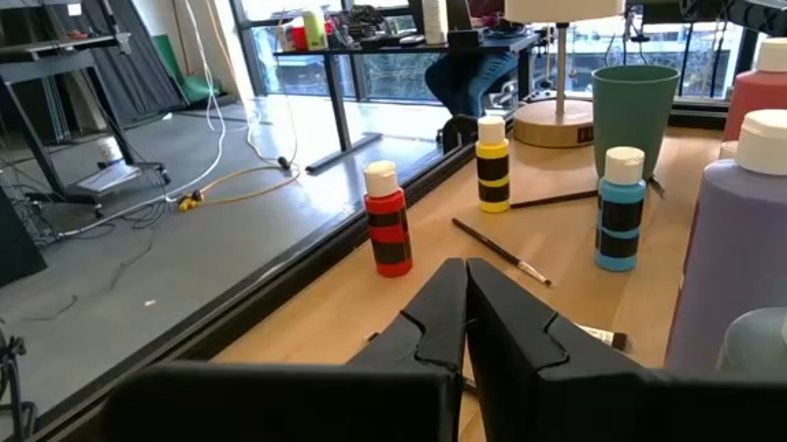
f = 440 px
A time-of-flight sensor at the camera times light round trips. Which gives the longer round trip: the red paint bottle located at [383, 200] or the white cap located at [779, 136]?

The red paint bottle

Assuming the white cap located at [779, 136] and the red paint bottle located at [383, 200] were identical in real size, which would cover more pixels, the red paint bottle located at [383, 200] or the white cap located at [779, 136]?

The white cap

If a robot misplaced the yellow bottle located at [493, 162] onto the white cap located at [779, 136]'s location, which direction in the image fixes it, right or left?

Left

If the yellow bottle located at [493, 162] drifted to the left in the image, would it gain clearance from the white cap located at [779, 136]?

Yes

